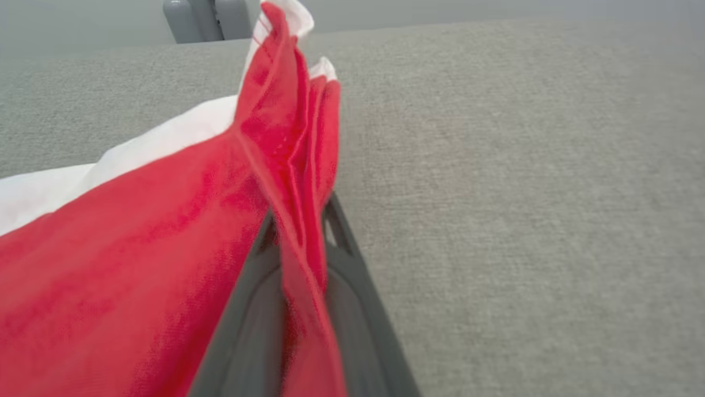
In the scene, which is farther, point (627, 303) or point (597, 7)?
point (597, 7)

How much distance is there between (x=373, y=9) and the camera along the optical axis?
492mm

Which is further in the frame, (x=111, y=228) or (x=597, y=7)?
(x=597, y=7)

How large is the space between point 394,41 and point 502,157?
10.3 centimetres

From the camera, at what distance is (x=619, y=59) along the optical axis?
22.1cm

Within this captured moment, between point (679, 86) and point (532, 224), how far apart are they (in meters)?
0.127

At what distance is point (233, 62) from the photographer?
22.5 centimetres

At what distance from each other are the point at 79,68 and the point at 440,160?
0.750ft

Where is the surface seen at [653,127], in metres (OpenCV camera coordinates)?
(0.141, -0.034, 0.192)

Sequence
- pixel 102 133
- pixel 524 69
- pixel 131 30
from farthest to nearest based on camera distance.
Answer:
pixel 131 30 > pixel 524 69 > pixel 102 133

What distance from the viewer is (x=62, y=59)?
0.774ft

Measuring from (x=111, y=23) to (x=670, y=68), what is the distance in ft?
1.907

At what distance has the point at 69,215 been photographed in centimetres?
14.6

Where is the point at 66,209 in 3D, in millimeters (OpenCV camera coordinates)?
(-119, 5, 148)

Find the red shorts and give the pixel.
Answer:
[41, 306]

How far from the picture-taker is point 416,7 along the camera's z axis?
49.2 cm

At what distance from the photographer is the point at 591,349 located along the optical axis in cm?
13.8

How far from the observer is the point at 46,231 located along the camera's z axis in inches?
5.63
